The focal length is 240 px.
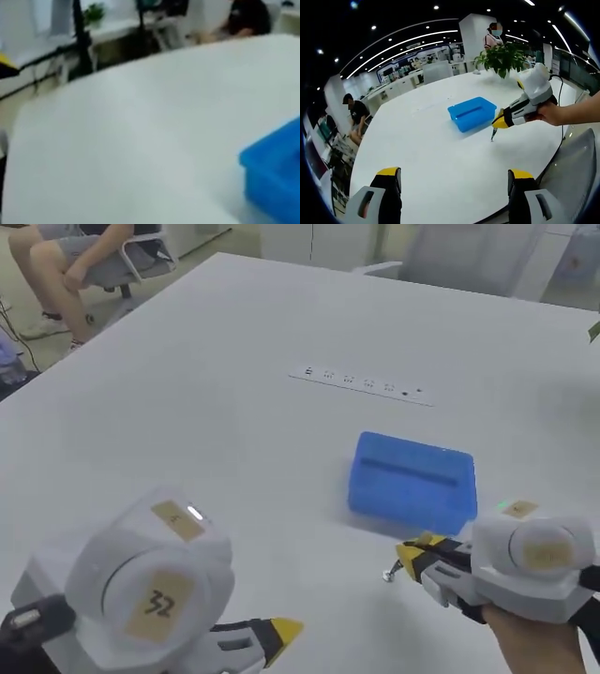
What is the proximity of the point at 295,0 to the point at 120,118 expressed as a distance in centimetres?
570.2

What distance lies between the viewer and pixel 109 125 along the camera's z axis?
41.0cm

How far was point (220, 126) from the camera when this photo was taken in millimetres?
341

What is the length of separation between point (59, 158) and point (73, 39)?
0.519 m

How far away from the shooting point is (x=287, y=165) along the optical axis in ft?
0.768

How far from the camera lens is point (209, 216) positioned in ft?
0.671

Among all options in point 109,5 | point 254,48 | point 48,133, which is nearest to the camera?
point 48,133

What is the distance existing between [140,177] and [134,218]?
60 mm

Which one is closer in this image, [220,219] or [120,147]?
[220,219]

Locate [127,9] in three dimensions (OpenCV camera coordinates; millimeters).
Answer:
(-488, -1770, 3876)

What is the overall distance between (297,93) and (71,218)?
443 millimetres

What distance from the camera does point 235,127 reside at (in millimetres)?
330

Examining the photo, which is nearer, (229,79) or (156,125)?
(156,125)

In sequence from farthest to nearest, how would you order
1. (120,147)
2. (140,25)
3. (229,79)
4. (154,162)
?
1. (140,25)
2. (229,79)
3. (120,147)
4. (154,162)

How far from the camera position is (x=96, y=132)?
0.399 metres

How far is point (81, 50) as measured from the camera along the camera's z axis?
90.7 centimetres

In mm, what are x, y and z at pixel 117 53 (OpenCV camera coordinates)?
(-391, -661, 2622)

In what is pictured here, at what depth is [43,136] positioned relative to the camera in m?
0.431

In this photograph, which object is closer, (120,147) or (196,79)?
(120,147)

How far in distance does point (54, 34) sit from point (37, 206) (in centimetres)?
83.3

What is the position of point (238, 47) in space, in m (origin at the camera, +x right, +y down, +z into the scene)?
(0.302, -0.238, 0.783)

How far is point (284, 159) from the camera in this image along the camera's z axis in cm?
23.3

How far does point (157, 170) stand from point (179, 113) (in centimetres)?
14.5
